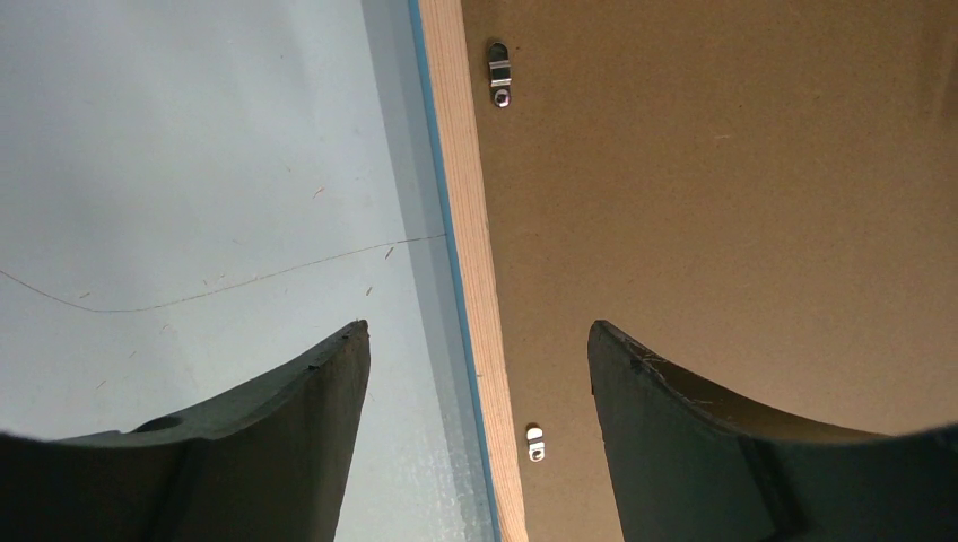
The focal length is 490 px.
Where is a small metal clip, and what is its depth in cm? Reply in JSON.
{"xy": [501, 70], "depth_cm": 18.6}
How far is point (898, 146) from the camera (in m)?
0.26
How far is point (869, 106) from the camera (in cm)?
24.1
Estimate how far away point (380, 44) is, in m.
0.18
